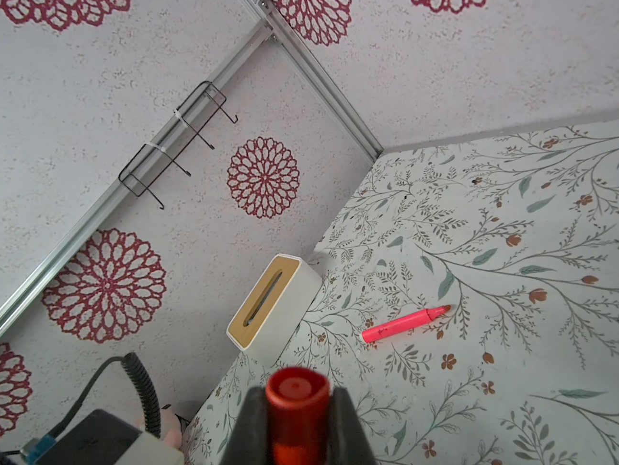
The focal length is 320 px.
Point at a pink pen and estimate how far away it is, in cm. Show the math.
Pixel: (422, 317)
Edge pixels: (362, 339), (450, 307)
Apparent size = √((450 − 362)² + (339 − 307)²) = 94 px
Physical size ≈ 11.6 cm
Distance = focal length × physical size / apparent size = 320 × 11.6 / 94 = 39.5 cm
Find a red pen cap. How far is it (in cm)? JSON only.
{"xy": [297, 387], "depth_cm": 8.4}
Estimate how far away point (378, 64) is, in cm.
60.8
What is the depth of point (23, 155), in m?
0.55
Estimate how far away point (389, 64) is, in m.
0.59
